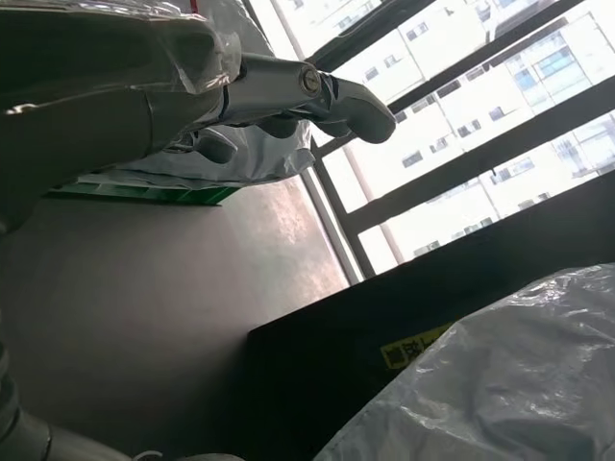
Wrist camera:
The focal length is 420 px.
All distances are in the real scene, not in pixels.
The Euclidean distance from the spot at pixel [430, 296] to the spot at pixel [553, 65] measures 288.0cm.
The vector from the spot at pixel [459, 266] to the spot at pixel [608, 250] has a length of 8.7cm.
The front-to-back separation from the spot at pixel [442, 308] back to the spot at pixel [553, 65] is 228.0cm.
Out of the spot at pixel [608, 250] and the spot at pixel [430, 296], closest to the camera is the spot at pixel [608, 250].
Looking through the camera, the spot at pixel [442, 322] is about 30.9cm away.
